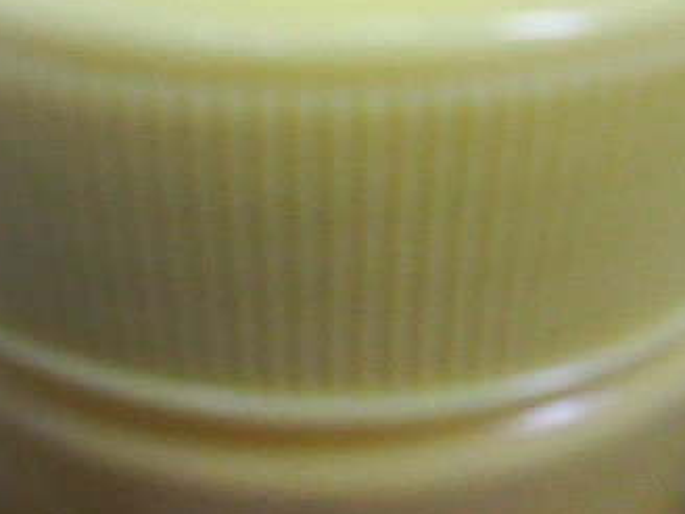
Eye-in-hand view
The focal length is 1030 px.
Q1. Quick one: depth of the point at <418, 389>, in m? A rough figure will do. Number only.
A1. 0.06

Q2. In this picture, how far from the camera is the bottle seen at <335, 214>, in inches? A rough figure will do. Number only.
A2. 2

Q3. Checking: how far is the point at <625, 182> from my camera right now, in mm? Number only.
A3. 59

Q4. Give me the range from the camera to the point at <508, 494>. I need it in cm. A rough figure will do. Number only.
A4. 6

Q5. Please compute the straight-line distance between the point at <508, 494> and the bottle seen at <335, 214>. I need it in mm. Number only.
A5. 24

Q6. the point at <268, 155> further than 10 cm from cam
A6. No.

